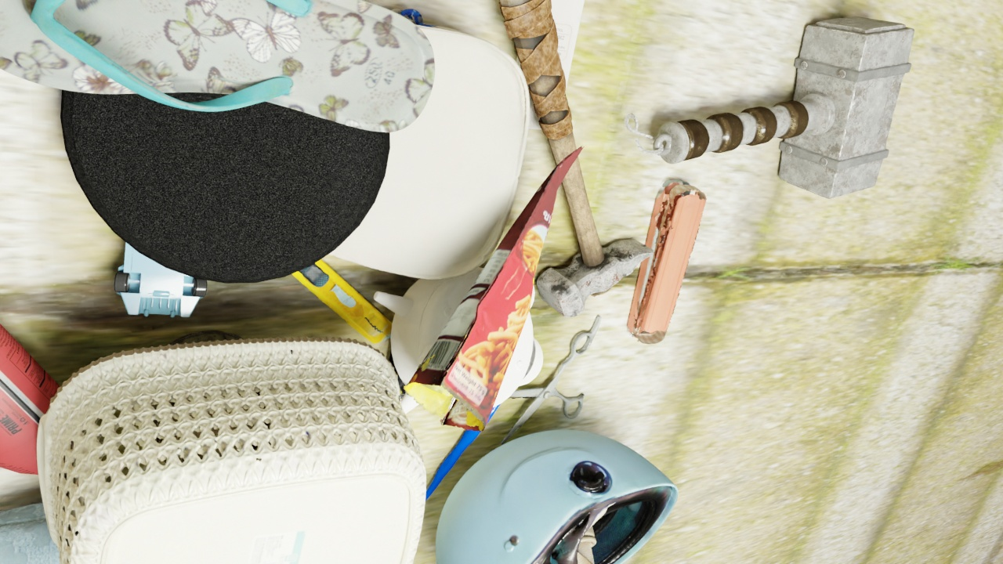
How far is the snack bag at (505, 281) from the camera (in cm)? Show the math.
Edge pixels: (579, 150), (413, 398)
Real size ≈ 22.8 cm
Apparent size = sqrt((579 - 413)^2 + (398 - 150)^2) = 298 px
Focal length ≈ 720 px
Depth = focal length * real size / apparent size = 720 * 22.8 / 298 = 55.1 cm
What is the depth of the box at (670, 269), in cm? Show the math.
Edge pixels: (685, 181), (643, 342)
Real size ≈ 17.8 cm
Apparent size = sqrt((685 - 643)^2 + (342 - 181)^2) = 166 px
Depth = focal length * real size / apparent size = 720 * 17.8 / 166 = 77.2 cm
